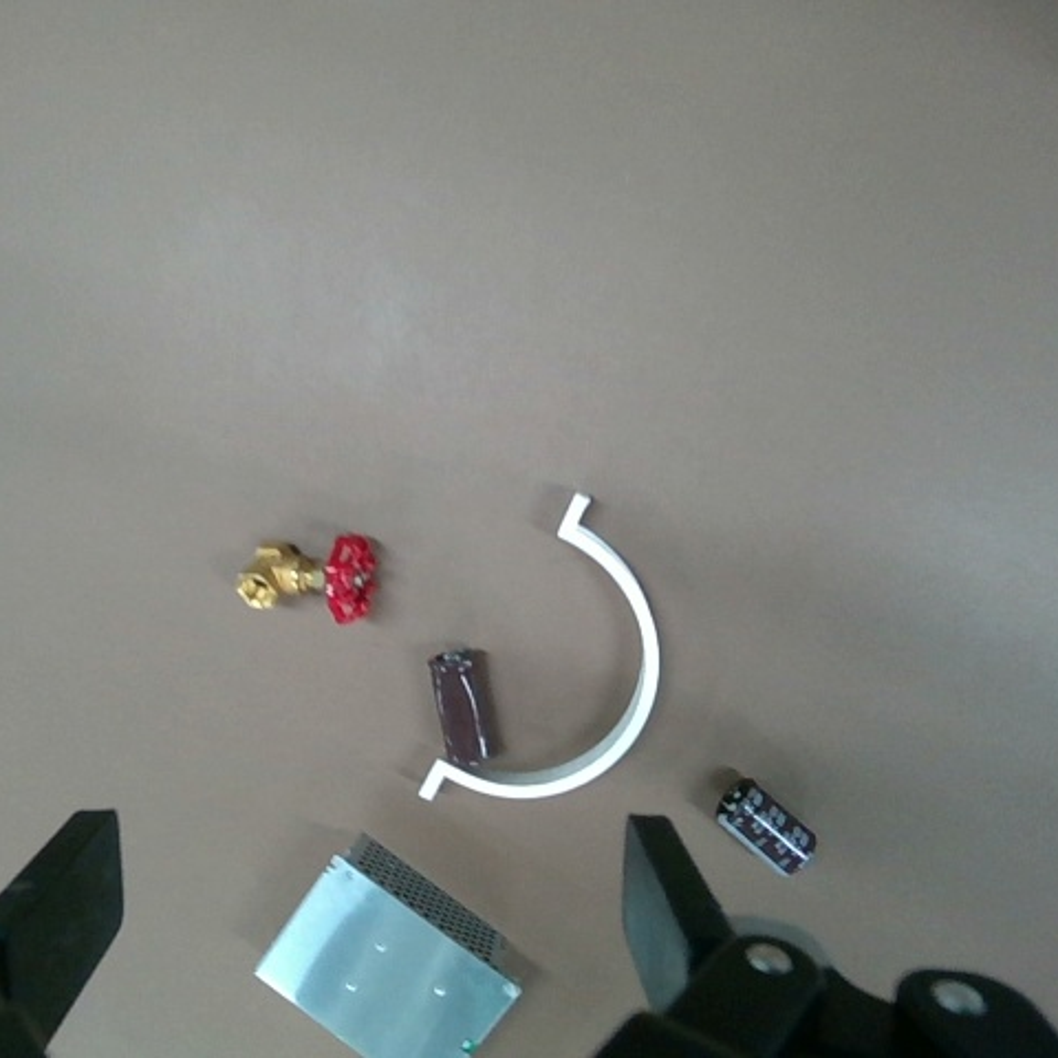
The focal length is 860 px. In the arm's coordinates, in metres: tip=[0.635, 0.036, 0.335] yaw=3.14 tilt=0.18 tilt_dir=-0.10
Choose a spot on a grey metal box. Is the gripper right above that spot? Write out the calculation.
Grey metal box: pixel (382, 957)
Where the gripper would land: (513, 602)
Gap right in the picture: about -0.077 m
Gap up in the picture: about -0.204 m
Picture right, in the arm's axes = (cos(yaw), sin(yaw)) = (cos(3.14), sin(3.14)) = (-1.000, 0.002)
Picture up, in the arm's axes = (-sin(yaw), cos(yaw)) = (-0.002, -1.000)
Move = gap right * picture right + gap up * picture up = -0.077 * (-1.000, 0.002) + (-0.204) * (-0.002, -1.000) = (0.077, 0.204) m
Target = tip + move = (0.635, 0.036) + (0.077, 0.204) = (0.712, 0.240) m
Distance to move = sqrt(0.077^2 + 0.204^2) = 0.218 m
Lined up (within 0.02 m)? 0.218 >= 0.02, so no
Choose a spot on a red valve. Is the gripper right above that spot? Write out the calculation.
Red valve: pixel (353, 560)
Where the gripper would land: (513, 602)
Gap right in the picture: about -0.085 m
Gap up in the picture: about 0.029 m
Picture right, in the arm's axes = (cos(yaw), sin(yaw)) = (cos(3.14), sin(3.14)) = (-1.000, 0.002)
Picture up, in the arm's axes = (-sin(yaw), cos(yaw)) = (-0.002, -1.000)
Move = gap right * picture right + gap up * picture up = -0.085 * (-1.000, 0.002) + 0.029 * (-0.002, -1.000) = (0.085, -0.029) m
Target = tip + move = (0.635, 0.036) + (0.085, -0.029) = (0.720, 0.007) m
Distance to move = sqrt(0.085^2 + (-0.029)^2) = 0.090 m
Lined up (within 0.02 m)? 0.090 >= 0.02, so no
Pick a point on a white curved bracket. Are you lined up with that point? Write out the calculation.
White curved bracket: pixel (547, 781)
Where the gripper would land: (513, 602)
Gap right in the picture: about 0.019 m
Gap up in the picture: about -0.100 m
Picture right, in the arm's axes = (cos(yaw), sin(yaw)) = (cos(3.14), sin(3.14)) = (-1.000, 0.002)
Picture up, in the arm's axes = (-sin(yaw), cos(yaw)) = (-0.002, -1.000)
Move = gap right * picture right + gap up * picture up = 0.019 * (-1.000, 0.002) + (-0.100) * (-0.002, -1.000) = (-0.019, 0.100) m
Target = tip + move = (0.635, 0.036) + (-0.019, 0.100) = (0.616, 0.136) m
Distance to move = sqrt((-0.019)^2 + 0.100^2) = 0.102 m
Lined up (within 0.02 m)? 0.102 >= 0.02, so no
